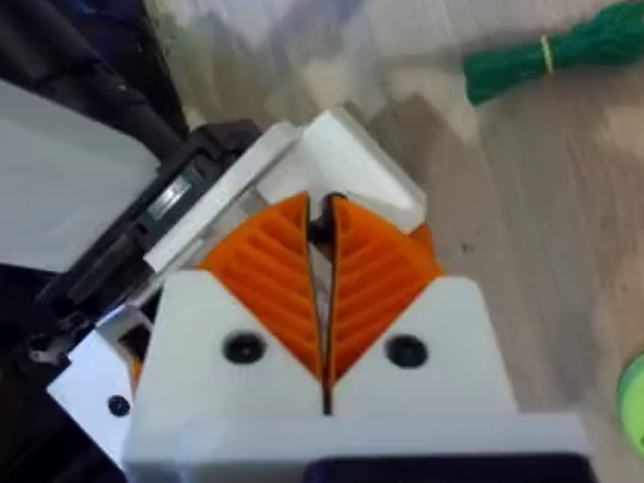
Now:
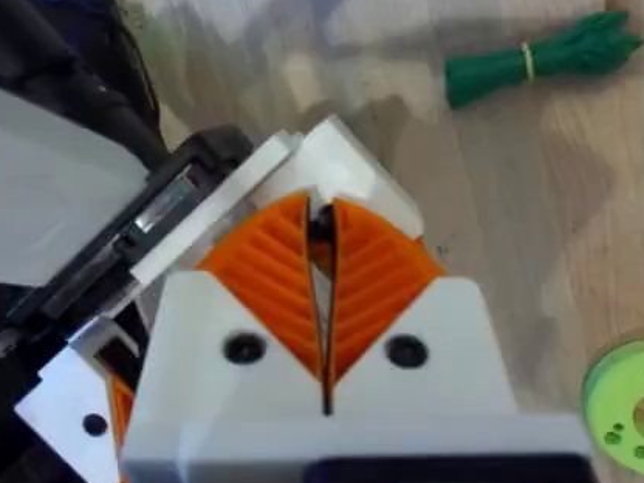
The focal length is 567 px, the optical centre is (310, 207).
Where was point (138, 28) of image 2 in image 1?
[170, 38]
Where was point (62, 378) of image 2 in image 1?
[89, 361]
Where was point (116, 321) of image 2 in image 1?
[141, 309]
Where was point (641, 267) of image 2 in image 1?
out of view
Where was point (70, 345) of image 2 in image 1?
[96, 330]
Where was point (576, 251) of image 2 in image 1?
[606, 247]
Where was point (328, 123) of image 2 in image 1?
[329, 113]
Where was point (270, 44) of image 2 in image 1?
[293, 48]
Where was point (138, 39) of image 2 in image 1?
[169, 48]
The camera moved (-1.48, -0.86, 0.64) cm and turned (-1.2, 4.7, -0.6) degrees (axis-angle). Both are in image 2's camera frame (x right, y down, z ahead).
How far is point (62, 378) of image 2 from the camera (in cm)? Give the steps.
In image 1: (89, 361)
Lens distortion: small
With the camera's turn undone = (89, 361) rotated by (1.2, -4.7, 0.6) degrees = (33, 351)
Disparity in x = 33 - 62 = -29 px
Pixels from centre = 33 - 310 = -277 px
Depth = (focal length * move right - pixels from centre * move ahead) / disparity = (567 * (-1.48) - (-277) * 0.64) / (-29) = (-839.16 - (-177.28)) / (-29) = -661.88 / (-29) = 22.8 cm
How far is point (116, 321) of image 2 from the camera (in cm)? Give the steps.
In image 1: (141, 309)
Lens distortion: small
With the camera's turn undone = (141, 309) rotated by (1.2, -4.7, 0.6) degrees = (89, 297)
Disparity in x = 89 - 116 = -27 px
Pixels from centre = 89 - 310 = -221 px
Depth = (focal length * move right - pixels from centre * move ahead) / disparity = (567 * (-1.48) - (-221) * 0.64) / (-27) = (-839.16 - (-141.44)) / (-27) = -697.72 / (-27) = 25.8 cm
